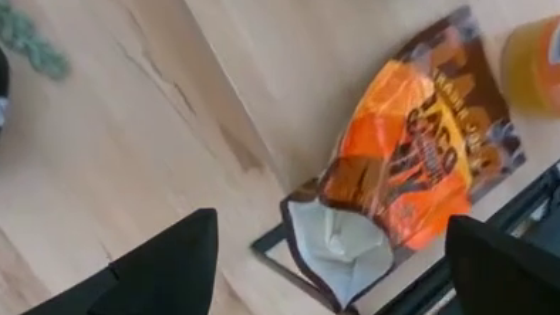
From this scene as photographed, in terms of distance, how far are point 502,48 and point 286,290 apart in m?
0.22

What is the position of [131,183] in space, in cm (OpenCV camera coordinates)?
(-9.6, 1.7, 29.9)

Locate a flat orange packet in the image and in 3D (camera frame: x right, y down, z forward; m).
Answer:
(418, 172), at (0.057, 0.006, 0.189)

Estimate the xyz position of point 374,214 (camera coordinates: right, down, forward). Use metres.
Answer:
(0.037, 0.023, 0.179)

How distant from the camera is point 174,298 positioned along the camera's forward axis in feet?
0.25

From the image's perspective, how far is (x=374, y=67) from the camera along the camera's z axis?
189 millimetres

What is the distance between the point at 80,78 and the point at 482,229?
262mm

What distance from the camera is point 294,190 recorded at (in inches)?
7.02

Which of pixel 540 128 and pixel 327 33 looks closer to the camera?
pixel 327 33

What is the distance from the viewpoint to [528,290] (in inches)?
2.96

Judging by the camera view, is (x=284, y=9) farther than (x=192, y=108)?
No

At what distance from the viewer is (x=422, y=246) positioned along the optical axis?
0.19 m

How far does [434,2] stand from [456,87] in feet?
0.13

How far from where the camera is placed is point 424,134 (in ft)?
0.62

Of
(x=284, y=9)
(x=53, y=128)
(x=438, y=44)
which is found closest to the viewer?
(x=284, y=9)

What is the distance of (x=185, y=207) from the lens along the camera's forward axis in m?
0.31

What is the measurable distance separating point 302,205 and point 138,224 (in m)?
0.17

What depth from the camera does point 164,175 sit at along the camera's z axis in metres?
0.31
